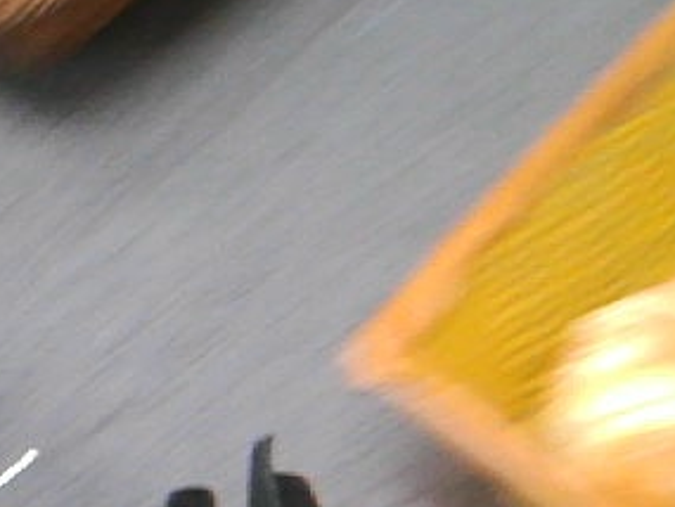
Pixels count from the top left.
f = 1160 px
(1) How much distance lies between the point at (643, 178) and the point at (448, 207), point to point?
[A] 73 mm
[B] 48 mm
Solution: [A] 73 mm
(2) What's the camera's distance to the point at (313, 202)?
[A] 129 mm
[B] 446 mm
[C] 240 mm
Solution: [B] 446 mm
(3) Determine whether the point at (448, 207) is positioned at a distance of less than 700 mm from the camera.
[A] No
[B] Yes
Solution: [B] Yes
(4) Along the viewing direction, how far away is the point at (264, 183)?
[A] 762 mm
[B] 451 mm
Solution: [B] 451 mm
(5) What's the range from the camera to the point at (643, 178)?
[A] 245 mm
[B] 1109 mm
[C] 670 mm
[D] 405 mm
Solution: [D] 405 mm
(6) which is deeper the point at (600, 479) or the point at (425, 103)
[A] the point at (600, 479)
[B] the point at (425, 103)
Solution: [B] the point at (425, 103)
